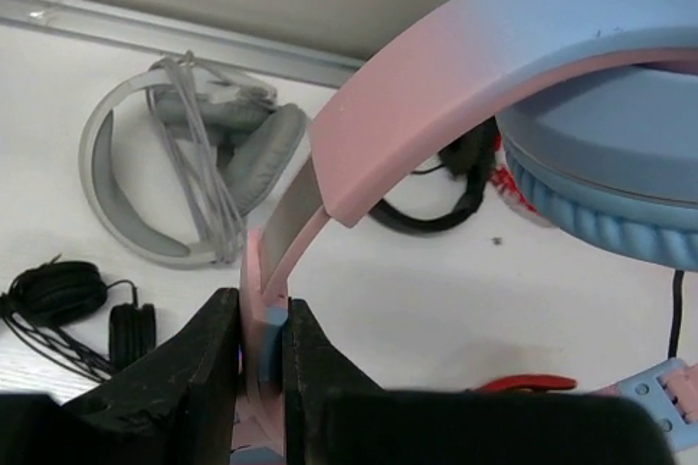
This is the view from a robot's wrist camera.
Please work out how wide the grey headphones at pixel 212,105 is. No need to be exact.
15 centimetres.
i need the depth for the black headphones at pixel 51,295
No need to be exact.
43 centimetres.
